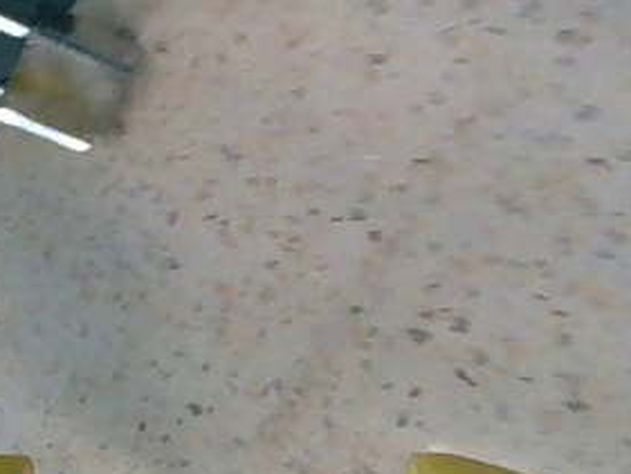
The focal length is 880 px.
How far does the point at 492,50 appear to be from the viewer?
159mm

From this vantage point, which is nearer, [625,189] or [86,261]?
[625,189]

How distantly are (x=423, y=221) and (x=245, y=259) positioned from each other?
4.8 cm

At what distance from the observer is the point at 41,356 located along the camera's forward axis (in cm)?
26.3

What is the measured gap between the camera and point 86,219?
0.240 metres

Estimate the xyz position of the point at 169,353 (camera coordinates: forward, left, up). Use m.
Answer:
(0.226, 0.038, -0.030)

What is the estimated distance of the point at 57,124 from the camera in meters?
0.214

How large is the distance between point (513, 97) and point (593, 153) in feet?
0.056

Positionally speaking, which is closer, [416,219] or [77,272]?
[416,219]

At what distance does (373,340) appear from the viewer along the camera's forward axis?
7.30 inches

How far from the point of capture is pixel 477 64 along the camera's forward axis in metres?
0.161

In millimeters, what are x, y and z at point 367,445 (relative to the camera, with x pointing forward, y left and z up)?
(190, -10, -43)

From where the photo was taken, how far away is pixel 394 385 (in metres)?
0.184

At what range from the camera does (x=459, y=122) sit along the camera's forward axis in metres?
0.166

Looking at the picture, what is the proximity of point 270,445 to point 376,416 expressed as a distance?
0.032m

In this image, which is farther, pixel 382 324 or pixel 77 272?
pixel 77 272

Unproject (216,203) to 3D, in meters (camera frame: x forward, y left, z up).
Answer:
(0.207, 0.024, 0.008)

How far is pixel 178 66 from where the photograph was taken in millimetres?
209

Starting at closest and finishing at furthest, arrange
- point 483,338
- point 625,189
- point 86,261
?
point 625,189 < point 483,338 < point 86,261

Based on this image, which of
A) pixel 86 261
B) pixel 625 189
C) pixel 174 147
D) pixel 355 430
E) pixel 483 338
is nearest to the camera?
pixel 625 189

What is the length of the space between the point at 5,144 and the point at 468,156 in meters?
0.155

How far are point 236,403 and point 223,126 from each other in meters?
0.066

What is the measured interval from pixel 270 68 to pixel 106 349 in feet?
0.320
